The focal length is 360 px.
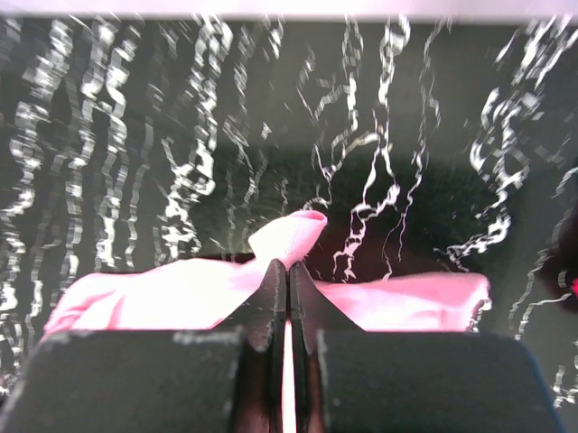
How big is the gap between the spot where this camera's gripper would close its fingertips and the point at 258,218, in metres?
0.26

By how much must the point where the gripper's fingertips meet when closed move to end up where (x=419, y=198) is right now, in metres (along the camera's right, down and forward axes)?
(0.132, -0.041, 0.213)

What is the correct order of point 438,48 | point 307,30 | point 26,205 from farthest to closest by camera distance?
1. point 26,205
2. point 307,30
3. point 438,48

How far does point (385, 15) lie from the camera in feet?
1.21

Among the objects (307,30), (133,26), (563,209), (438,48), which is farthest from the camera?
(133,26)

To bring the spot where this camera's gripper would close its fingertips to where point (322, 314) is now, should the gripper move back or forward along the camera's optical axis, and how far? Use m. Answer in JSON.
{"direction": "back", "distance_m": 0.062}

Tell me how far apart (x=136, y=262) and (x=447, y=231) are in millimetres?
371

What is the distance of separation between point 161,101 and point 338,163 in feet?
0.79

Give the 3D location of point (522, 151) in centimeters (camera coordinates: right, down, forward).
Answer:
(22.2, -6.7, 33.8)

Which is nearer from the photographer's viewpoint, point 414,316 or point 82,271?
point 414,316

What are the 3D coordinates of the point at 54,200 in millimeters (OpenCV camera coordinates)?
(-331, -27, 487)

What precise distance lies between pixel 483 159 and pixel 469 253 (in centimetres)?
9.4

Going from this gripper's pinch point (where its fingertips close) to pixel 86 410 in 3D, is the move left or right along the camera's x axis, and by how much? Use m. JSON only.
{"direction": "left", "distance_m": 0.016}

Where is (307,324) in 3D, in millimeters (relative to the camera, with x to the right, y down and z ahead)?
(3, 24, 80)

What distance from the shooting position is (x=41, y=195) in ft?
1.62

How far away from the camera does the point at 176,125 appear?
437 millimetres

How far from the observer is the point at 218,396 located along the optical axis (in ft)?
0.10

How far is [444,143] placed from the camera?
0.36 metres

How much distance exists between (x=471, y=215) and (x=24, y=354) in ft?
2.02

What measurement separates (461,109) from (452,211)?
0.10 m

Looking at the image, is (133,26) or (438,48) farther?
(133,26)

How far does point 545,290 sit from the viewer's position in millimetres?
333

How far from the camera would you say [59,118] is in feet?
1.59

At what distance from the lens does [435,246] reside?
35.9cm

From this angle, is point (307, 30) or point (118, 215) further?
point (118, 215)

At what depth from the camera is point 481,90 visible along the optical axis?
13.67 inches

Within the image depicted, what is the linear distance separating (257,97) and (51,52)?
1.051 feet
